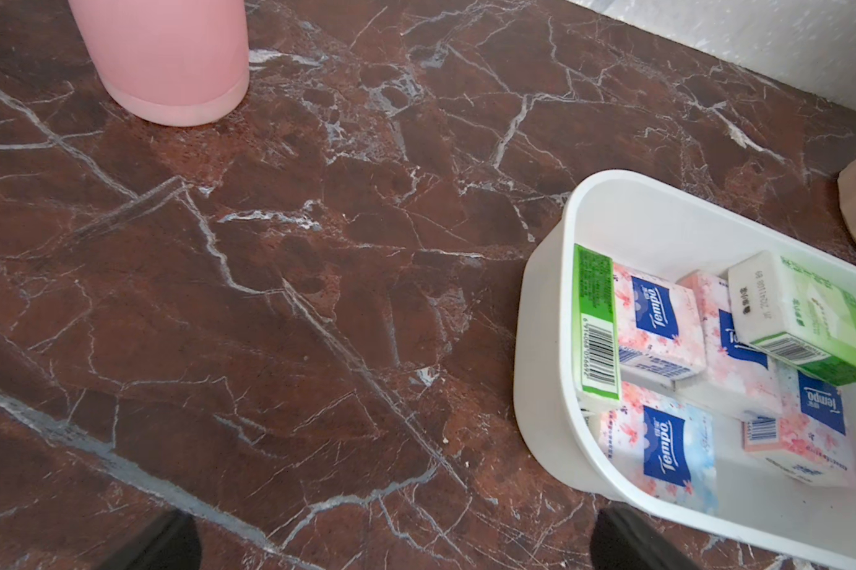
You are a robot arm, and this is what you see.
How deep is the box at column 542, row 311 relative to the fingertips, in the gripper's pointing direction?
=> 12.0 centimeters
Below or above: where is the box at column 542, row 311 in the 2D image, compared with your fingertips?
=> above
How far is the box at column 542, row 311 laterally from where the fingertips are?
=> 7.4 centimeters to the right
